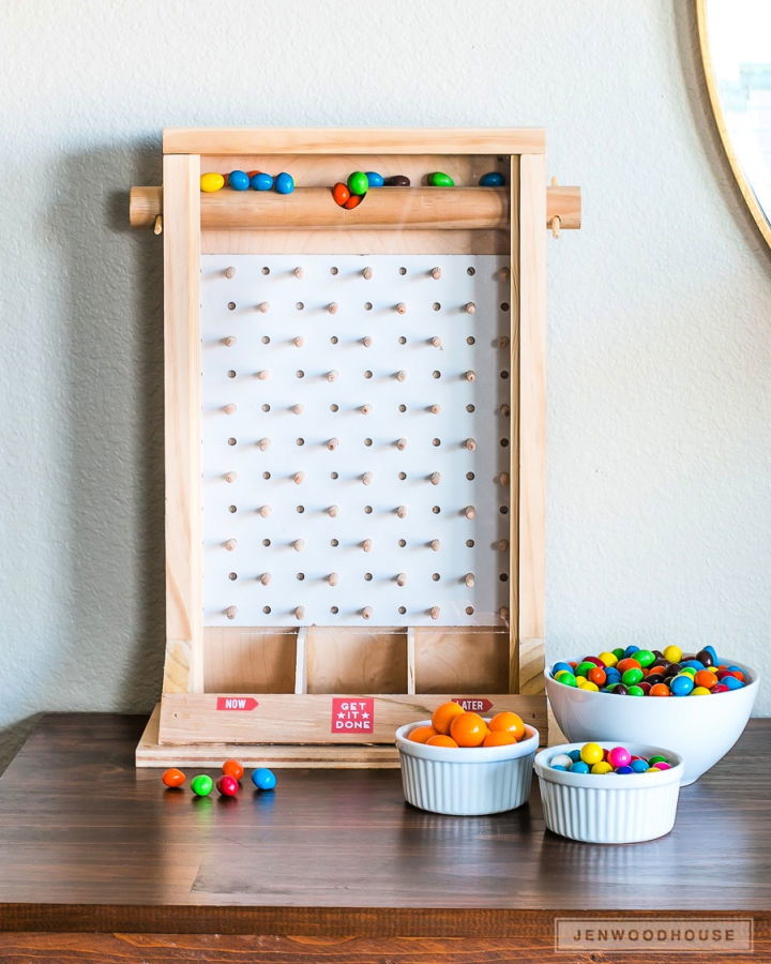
- teleop here, will the white ramekin at (x=609, y=797) fit between the pads at 1.9 in open?
A) Yes
B) No
- B
- From the image, estimate how long the light wood plank at (x=184, y=430) really is.
A) 3.9 in
B) 7.9 in
C) 15.8 in
- C
- Whats the length of the large white bowl filled with candy at (x=655, y=699)
A) 9.7 in
B) 5.5 in
- B
- Could you estimate how far the large white bowl filled with candy at (x=655, y=699) is from the camera?
A) 73.8 in
B) 43.2 in
- B
- Teleop here, how wide is the light wood plank at (x=184, y=430) so I can set the jaws?
- 0.9 in
- How long is the wooden dowel rod from one end to the other?
A) 1.5 in
B) 3.1 in
C) 6.4 in
D) 13.2 in
- D
- Estimate the actual length of the white ceramic bowl at (x=660, y=720).
A) 1.3 in
B) 0.7 in
C) 5.1 in
D) 2.6 in
- C
